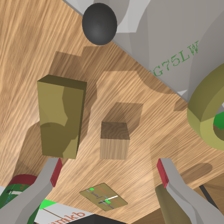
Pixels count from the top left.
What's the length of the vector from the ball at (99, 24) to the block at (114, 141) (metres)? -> 0.097m
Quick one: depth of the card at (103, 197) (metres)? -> 0.233m
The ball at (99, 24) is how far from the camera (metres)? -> 0.081m
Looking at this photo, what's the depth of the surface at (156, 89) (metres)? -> 0.132m
